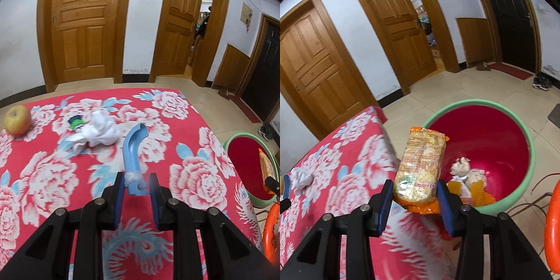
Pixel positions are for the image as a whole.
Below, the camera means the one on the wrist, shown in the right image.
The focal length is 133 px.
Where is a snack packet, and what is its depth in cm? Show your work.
Pixel: (421, 166)
Endpoints: (398, 167), (440, 173)
Size in the image = sqrt((440 - 398)^2 + (173 - 167)^2) = 42 px
Actual size ≈ 4.0 cm
Distance = focal length * actual size / size in the image = 133 * 4.0 / 42 = 12.7 cm
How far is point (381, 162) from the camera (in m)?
0.23
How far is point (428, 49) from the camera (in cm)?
170.5
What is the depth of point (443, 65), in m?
2.08
